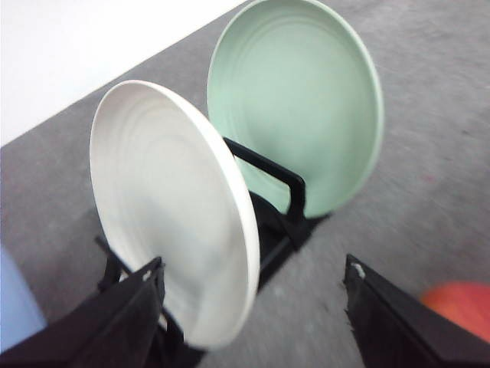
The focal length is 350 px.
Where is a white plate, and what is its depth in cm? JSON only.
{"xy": [172, 198], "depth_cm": 29.1}
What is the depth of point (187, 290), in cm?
29.6
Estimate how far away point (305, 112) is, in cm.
33.9
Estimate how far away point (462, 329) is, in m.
0.081
